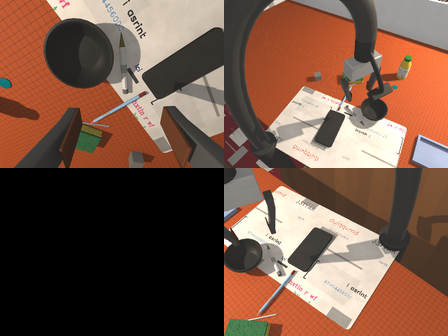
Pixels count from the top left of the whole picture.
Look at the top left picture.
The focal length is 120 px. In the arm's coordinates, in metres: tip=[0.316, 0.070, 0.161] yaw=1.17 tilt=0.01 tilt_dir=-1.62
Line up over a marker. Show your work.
Marker: pixel (123, 65)
Where the gripper would land: (117, 68)
Offset right in the image ≈ 0.011 m
Offset up in the image ≈ 0.010 m
Image right, in the arm's axes = (cos(yaw), sin(yaw)) = (cos(1.17), sin(1.17)) = (0.390, 0.921)
Image up, in the arm's axes = (-sin(yaw), cos(yaw)) = (-0.921, 0.390)
Move = offset right × image right + offset up × image up = 0.011 × (0.390, 0.921) + 0.010 × (-0.921, 0.390) = (-0.005, 0.014) m
Target = tip + move = (0.316, 0.070) + (-0.005, 0.014) = (0.311, 0.084) m
Distance to move = √((-0.005)² + 0.014²) = 0.015 m
Already lined up (within 0.02 m)? 0.015 < 0.02, so yes
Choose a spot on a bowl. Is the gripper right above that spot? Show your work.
Bowl: pixel (78, 53)
Where the gripper would land: (117, 68)
Offset right in the image ≈ -0.070 m
Offset up in the image ≈ 0.031 m
Image right, in the arm's axes = (cos(yaw), sin(yaw)) = (cos(1.17), sin(1.17)) = (0.390, 0.921)
Image up, in the arm's axes = (-sin(yaw), cos(yaw)) = (-0.921, 0.390)
Move = offset right × image right + offset up × image up = -0.070 × (0.390, 0.921) + 0.031 × (-0.921, 0.390) = (-0.056, -0.052) m
Target = tip + move = (0.316, 0.070) + (-0.056, -0.052) = (0.260, 0.018) m
Distance to move = √((-0.056)² + (-0.052)²) = 0.076 m
Lined up (within 0.02 m)? 0.076 ≥ 0.02, so no
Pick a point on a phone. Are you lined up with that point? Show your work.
Phone: pixel (187, 64)
Where the gripper would land: (117, 68)
Offset right in the image ≈ 0.125 m
Offset up in the image ≈ 0.008 m
Image right, in the arm's axes = (cos(yaw), sin(yaw)) = (cos(1.17), sin(1.17)) = (0.390, 0.921)
Image up, in the arm's axes = (-sin(yaw), cos(yaw)) = (-0.921, 0.390)
Move = offset right × image right + offset up × image up = 0.125 × (0.390, 0.921) + 0.008 × (-0.921, 0.390) = (0.041, 0.118) m
Target = tip + move = (0.316, 0.070) + (0.041, 0.118) = (0.357, 0.188) m
Distance to move = √(0.041² + 0.118²) = 0.125 m
Lined up (within 0.02 m)? 0.125 ≥ 0.02, so no
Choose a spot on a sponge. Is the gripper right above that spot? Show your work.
Sponge: pixel (88, 139)
Where the gripper would land: (117, 68)
Offset right in the image ≈ -0.070 m
Offset up in the image ≈ -0.168 m
Image right, in the arm's axes = (cos(yaw), sin(yaw)) = (cos(1.17), sin(1.17)) = (0.390, 0.921)
Image up, in the arm's axes = (-sin(yaw), cos(yaw)) = (-0.921, 0.390)
Move = offset right × image right + offset up × image up = -0.070 × (0.390, 0.921) + (-0.168) × (-0.921, 0.390) = (0.127, -0.130) m
Target = tip + move = (0.316, 0.070) + (0.127, -0.130) = (0.443, -0.060) m
Distance to move = √(0.127² + (-0.130)²) = 0.182 m
Lined up (within 0.02 m)? 0.182 ≥ 0.02, so no
